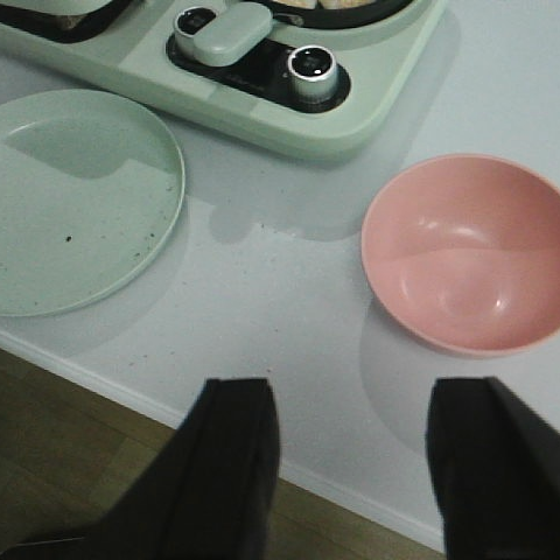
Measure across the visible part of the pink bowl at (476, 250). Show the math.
Real size ≈ 12.9 cm
Edges: (398, 176), (554, 332)
Size in the image = √((554 - 398)² + (332 - 176)²) = 221 px
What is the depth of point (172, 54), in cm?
39.6
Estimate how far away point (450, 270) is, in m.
0.38
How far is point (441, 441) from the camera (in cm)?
9.9
